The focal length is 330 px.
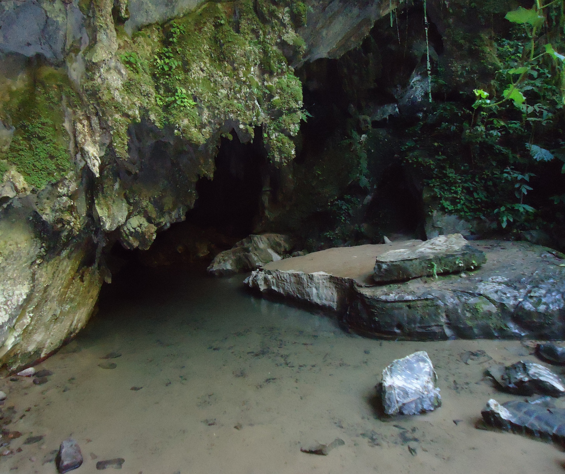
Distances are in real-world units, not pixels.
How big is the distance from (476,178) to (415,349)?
5339mm

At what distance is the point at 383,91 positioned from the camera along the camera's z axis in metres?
10.5

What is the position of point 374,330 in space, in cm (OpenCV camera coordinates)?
(135, 137, 480)

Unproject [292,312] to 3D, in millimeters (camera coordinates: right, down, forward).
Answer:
(191, 1405, 6113)

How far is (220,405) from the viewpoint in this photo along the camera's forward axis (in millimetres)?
3393

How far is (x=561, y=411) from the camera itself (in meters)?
2.75

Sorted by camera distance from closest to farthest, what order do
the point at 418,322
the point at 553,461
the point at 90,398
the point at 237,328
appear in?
the point at 553,461, the point at 90,398, the point at 418,322, the point at 237,328

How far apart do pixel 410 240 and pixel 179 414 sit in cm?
659

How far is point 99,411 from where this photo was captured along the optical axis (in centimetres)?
335

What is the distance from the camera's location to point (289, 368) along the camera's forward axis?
4.08m

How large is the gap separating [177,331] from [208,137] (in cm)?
317

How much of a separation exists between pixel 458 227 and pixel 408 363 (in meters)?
5.26

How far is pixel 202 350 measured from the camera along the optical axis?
4668 mm

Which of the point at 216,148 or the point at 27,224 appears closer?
the point at 27,224

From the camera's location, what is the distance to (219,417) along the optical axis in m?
3.20

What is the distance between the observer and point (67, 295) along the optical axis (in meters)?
4.87

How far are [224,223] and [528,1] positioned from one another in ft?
36.1

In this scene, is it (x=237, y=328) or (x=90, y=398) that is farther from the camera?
(x=237, y=328)

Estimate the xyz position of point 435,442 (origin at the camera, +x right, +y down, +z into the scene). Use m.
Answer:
(1.25, 1.68, 2.69)

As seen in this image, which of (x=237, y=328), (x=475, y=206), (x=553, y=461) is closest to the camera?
(x=553, y=461)

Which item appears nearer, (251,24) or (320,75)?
(251,24)

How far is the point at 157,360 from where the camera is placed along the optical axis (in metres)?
4.44

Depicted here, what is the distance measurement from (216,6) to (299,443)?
18.9ft
